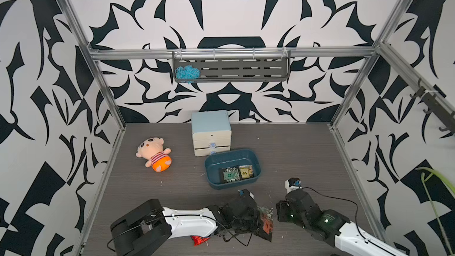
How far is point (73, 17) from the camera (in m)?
0.82
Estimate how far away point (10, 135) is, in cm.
60.1
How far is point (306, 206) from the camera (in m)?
0.62
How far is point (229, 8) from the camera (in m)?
0.82
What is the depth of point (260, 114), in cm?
122.4
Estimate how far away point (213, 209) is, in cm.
64.6
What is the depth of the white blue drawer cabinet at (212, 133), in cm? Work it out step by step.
Endpoints: (210, 111), (213, 155)
Physical size ≈ 20.5 cm
Apparent size = √((213 - 210)² + (155 - 111)²) = 44 px
Focal length ≈ 220 px
Distance from the camera = focal length × physical size / apparent size = 220 × 20.5 / 44 = 102.5 cm
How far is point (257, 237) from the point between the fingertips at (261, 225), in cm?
5.7
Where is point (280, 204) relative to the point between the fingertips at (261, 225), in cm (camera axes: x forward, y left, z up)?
-9.2, -4.4, 9.9
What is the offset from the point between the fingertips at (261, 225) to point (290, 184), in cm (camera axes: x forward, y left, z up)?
-7.1, -8.3, 16.4
